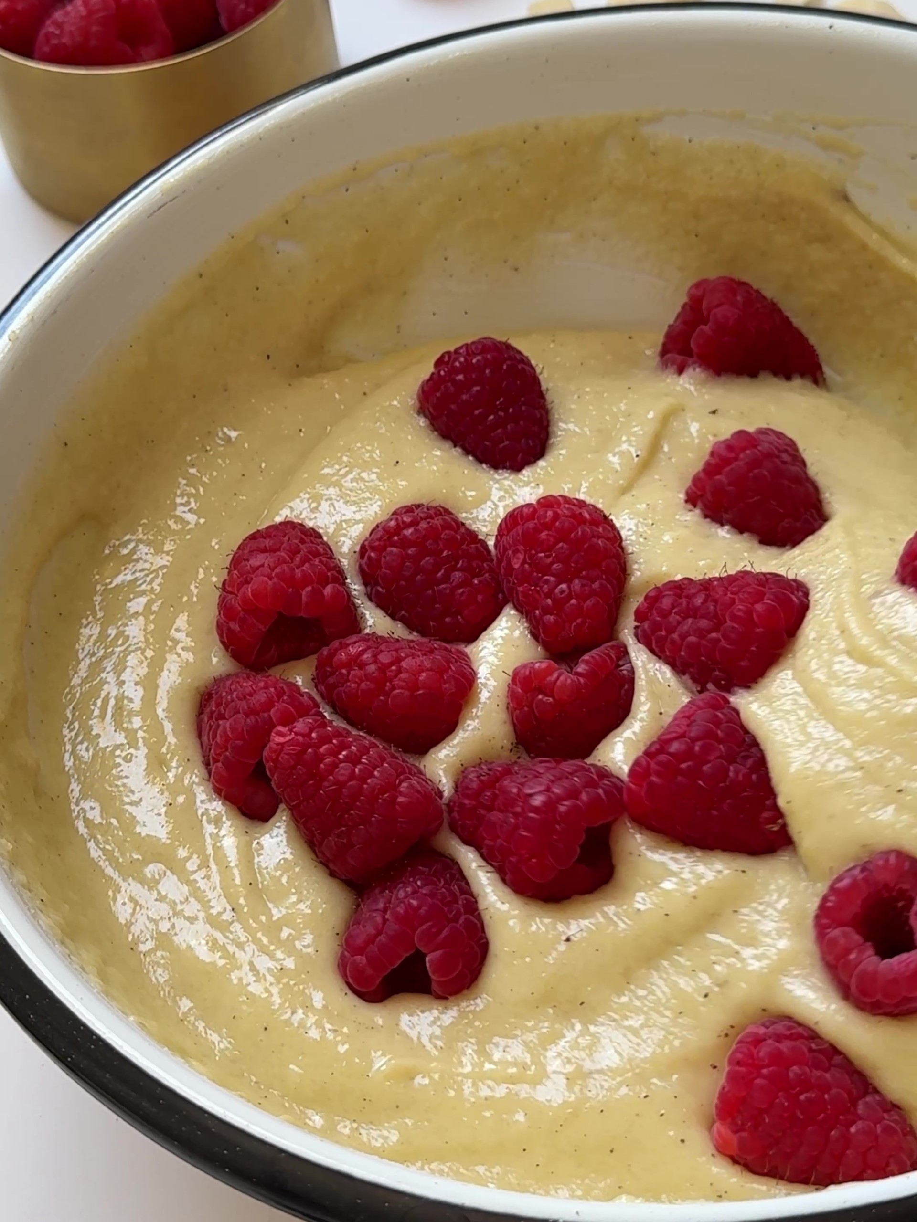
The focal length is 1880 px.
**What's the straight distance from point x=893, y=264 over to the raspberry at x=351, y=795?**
0.124 m.

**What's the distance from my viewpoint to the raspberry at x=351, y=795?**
0.249 m.

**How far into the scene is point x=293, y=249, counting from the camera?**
0.294 m.

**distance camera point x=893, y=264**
0.297 m.

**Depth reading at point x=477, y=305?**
0.312 m.

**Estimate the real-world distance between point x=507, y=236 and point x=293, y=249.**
0.036 m.

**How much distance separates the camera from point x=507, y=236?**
0.306 m.

